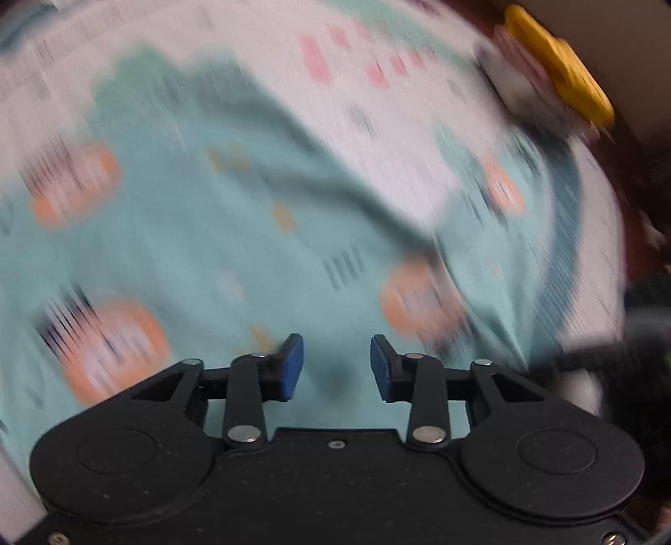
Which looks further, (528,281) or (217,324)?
(528,281)

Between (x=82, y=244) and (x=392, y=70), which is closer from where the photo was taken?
(x=82, y=244)

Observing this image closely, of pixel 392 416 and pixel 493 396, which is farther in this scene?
pixel 392 416

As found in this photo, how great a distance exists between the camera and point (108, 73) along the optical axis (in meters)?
0.163

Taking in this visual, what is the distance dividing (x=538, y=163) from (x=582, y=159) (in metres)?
0.233

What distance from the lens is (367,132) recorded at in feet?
0.754

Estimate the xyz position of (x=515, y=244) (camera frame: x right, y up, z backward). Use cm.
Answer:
(17.0, 2.8, -25.8)

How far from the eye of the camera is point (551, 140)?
1.228 feet

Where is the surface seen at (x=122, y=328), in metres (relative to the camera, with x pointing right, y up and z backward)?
(-0.104, -0.027, -0.126)

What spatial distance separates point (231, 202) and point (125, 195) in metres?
0.064

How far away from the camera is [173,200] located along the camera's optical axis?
153 mm

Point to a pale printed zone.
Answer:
(378, 105)

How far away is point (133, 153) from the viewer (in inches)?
5.94

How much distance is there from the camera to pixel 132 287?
133mm

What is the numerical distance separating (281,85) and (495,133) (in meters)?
0.253

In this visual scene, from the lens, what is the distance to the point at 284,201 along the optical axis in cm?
18.0

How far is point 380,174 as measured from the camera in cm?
22.1

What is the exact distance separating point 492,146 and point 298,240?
0.262 m
